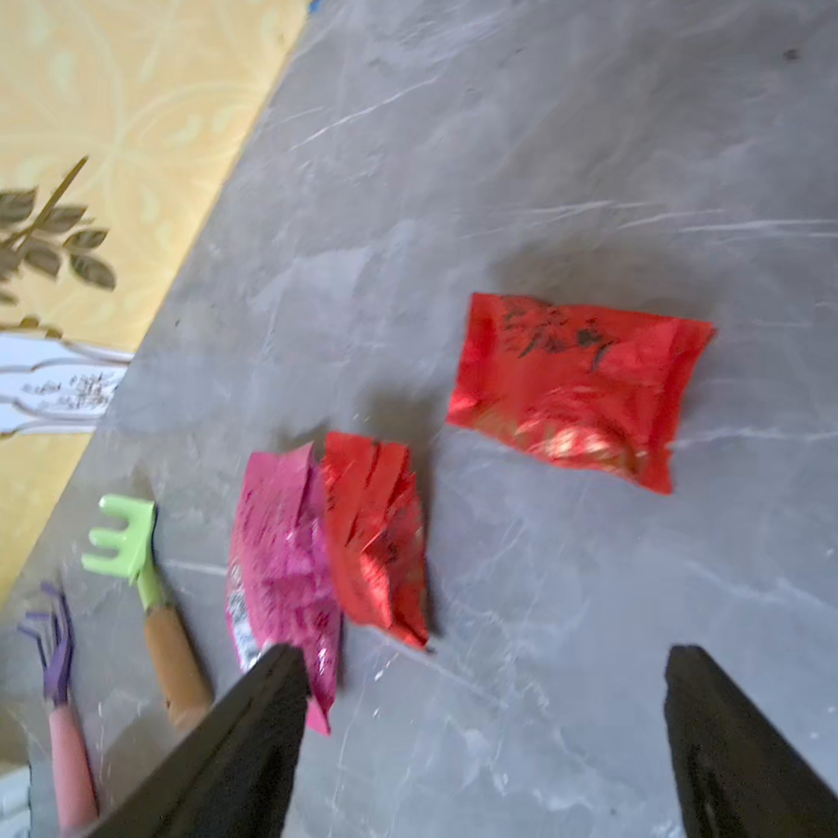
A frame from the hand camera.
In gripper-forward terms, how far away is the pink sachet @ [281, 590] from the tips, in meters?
0.130 m from the fingertips.
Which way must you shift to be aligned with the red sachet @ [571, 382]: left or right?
The answer is right.
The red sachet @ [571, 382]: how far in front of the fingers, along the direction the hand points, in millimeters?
About 96 mm, forward only.
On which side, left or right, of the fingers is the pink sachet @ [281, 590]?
Going by the photo, left.
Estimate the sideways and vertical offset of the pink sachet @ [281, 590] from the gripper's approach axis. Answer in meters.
The gripper should go 0.099 m to the left and 0.124 m down.
